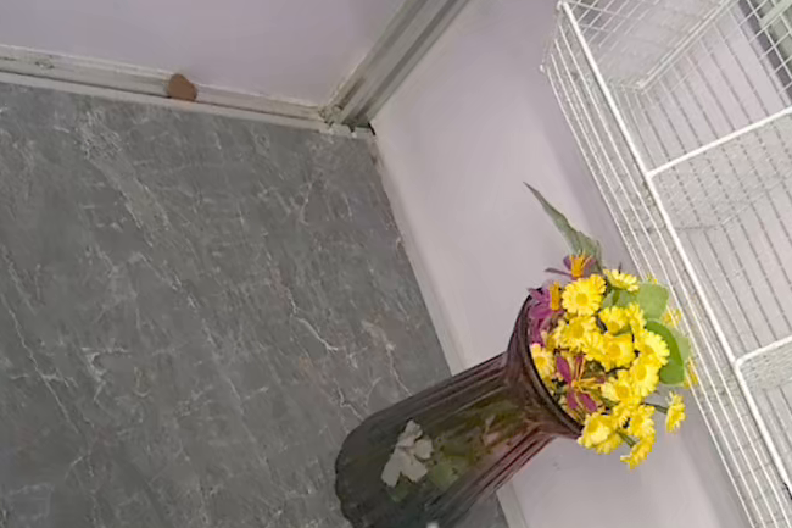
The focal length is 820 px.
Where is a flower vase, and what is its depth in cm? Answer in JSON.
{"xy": [445, 444], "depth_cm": 54.3}
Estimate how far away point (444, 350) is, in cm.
75.7
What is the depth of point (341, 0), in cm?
71.0
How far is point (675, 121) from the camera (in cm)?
61.2
